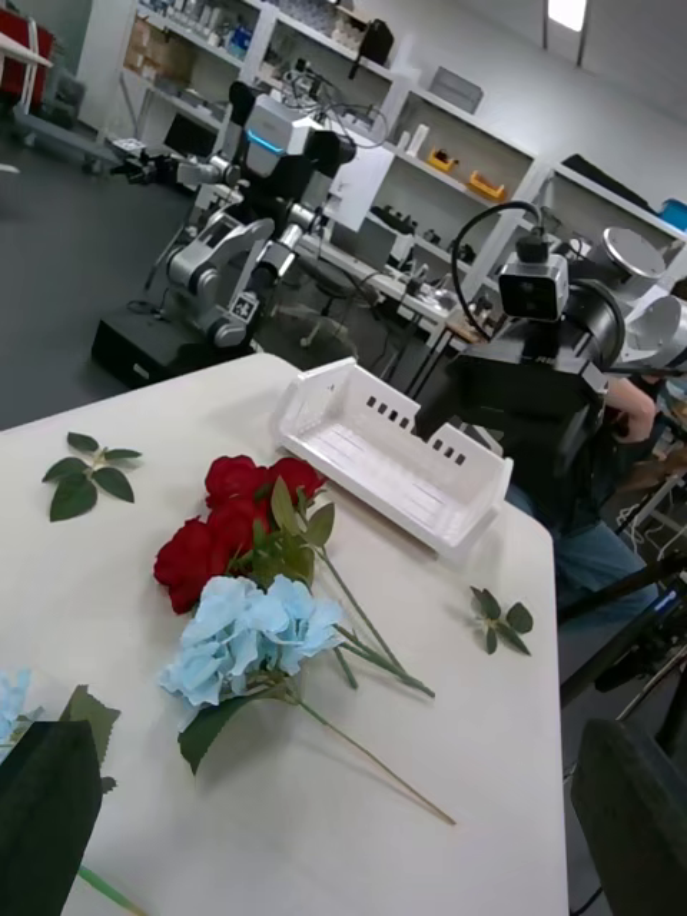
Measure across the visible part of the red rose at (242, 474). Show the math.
Real size ≈ 7.7 cm
Edge pixels: (206, 486), (265, 468)
Apparent size = √((265 − 206)² + (486 − 468)²) = 62 px
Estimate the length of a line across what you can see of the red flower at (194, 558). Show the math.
Real size ≈ 6.4 cm
Edge pixels: (168, 588), (214, 537)
Apparent size = √((214 − 168)² + (588 − 537)²) = 69 px
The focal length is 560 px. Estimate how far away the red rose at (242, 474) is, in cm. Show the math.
Distance from the camera = focal length × real size ÷ apparent size = 560 × 7.7 ÷ 62 = 69.5 cm
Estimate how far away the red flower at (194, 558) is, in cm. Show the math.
Distance from the camera = focal length × real size ÷ apparent size = 560 × 6.4 ÷ 69 = 51.9 cm
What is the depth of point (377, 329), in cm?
473.9
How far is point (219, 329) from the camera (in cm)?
242.5
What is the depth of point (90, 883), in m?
0.340
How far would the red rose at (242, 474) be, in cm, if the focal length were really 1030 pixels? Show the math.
Distance from the camera = focal length × real size ÷ apparent size = 1030 × 7.7 ÷ 62 = 127.9 cm
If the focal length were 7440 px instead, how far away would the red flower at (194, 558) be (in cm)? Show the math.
Distance from the camera = focal length × real size ÷ apparent size = 7440 × 6.4 ÷ 69 = 690.1 cm
